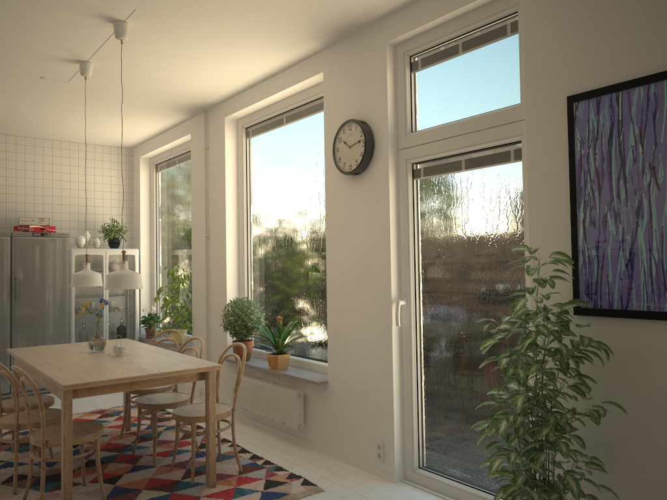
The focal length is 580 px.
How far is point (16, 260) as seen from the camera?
614cm

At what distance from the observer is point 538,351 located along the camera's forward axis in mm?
2324

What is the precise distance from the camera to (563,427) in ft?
7.34

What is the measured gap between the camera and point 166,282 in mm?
6989

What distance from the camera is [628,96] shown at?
2426 mm

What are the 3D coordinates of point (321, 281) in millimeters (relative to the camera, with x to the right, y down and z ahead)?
(-93, 278, 4474)

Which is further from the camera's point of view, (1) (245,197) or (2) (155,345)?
(1) (245,197)

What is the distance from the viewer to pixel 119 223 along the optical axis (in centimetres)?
731

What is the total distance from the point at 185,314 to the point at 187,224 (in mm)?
1122

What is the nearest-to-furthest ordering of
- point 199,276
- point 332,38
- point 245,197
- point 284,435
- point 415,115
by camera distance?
1. point 415,115
2. point 332,38
3. point 284,435
4. point 245,197
5. point 199,276

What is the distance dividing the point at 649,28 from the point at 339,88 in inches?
82.1

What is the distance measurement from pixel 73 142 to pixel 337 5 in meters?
4.78

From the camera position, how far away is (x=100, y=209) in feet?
23.6

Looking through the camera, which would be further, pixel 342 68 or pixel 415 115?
pixel 342 68

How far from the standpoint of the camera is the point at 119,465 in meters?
3.93

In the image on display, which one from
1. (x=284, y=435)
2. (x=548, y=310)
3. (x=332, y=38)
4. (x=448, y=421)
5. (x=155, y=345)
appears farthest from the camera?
(x=155, y=345)

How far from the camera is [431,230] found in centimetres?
349

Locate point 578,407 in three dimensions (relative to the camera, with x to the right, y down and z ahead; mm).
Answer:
(1106, 731, 2613)

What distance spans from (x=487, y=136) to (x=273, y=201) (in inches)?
93.1

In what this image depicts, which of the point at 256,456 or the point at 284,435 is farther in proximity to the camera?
the point at 284,435

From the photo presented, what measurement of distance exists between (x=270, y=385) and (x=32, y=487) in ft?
5.63

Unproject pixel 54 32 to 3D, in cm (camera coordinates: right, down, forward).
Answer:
(-183, -139, 378)

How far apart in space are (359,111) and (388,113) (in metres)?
0.28
